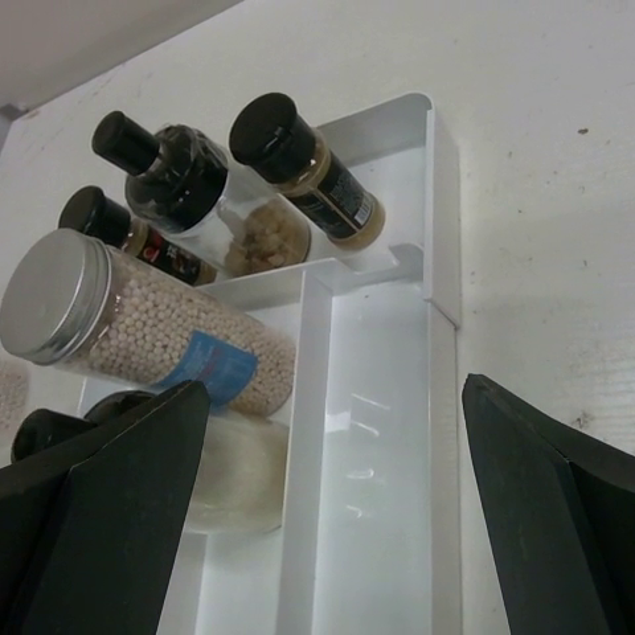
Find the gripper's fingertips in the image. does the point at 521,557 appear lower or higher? The point at 521,557 is lower in the image.
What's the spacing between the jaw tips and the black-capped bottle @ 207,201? Around 6.8 inches to the black-capped bottle @ 207,201.
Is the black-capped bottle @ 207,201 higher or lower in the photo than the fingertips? The black-capped bottle @ 207,201 is higher in the photo.
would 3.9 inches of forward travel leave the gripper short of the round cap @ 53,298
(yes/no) No
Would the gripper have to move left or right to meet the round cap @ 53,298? It's left for the round cap @ 53,298.
